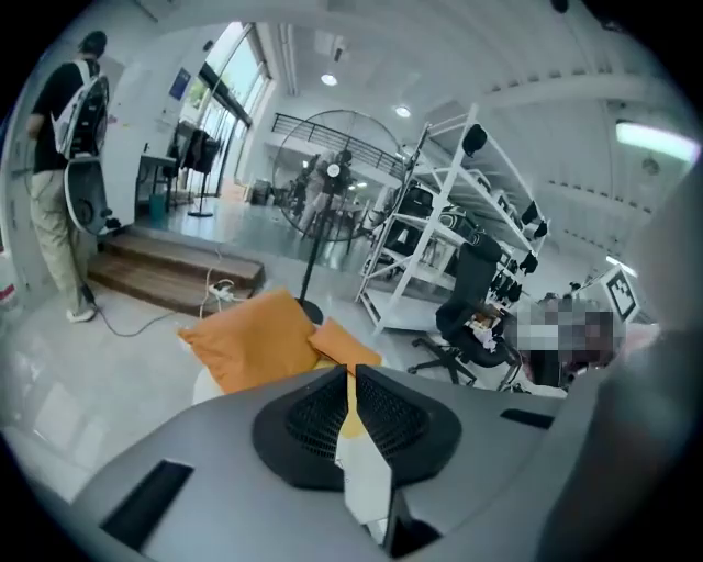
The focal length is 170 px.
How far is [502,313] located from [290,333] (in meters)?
1.57

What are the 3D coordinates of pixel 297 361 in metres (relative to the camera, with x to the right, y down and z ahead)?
(-0.206, 0.302, 0.580)

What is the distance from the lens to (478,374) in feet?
4.34

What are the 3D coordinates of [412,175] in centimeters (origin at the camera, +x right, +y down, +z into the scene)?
(58.8, -104.0, 138.5)

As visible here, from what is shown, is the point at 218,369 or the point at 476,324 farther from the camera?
the point at 476,324

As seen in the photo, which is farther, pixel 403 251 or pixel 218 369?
pixel 403 251

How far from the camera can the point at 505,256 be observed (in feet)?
4.82

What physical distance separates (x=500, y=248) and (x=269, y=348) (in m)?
1.72

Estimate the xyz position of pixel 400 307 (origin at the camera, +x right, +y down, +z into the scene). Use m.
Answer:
(0.522, 0.272, 1.720)

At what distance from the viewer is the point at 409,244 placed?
202.4 centimetres

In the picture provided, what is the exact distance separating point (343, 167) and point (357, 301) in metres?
1.40

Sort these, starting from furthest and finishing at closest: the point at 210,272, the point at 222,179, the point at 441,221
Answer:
the point at 222,179
the point at 441,221
the point at 210,272

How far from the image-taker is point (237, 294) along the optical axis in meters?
1.11

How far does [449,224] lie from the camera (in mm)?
1227

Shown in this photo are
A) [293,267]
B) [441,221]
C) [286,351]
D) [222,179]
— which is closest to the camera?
[286,351]

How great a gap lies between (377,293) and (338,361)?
1287 mm

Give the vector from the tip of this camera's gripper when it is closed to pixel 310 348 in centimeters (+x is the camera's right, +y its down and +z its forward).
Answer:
(-18.6, 23.4, 57.3)

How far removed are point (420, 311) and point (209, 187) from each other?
18.653 ft

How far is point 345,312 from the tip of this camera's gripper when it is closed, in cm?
158.1

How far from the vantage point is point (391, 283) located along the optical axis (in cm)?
202.6

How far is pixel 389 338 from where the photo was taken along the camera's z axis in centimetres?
150.3

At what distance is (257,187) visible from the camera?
16.376 ft

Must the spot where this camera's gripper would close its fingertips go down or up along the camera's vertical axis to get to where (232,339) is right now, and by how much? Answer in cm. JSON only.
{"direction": "down", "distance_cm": 12.0}

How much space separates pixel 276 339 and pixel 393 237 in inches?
73.09

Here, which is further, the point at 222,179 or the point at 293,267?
the point at 222,179

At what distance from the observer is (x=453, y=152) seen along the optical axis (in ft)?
4.16

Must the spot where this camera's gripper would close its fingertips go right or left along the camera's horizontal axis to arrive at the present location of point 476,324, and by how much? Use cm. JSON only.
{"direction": "right", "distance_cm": 98.0}
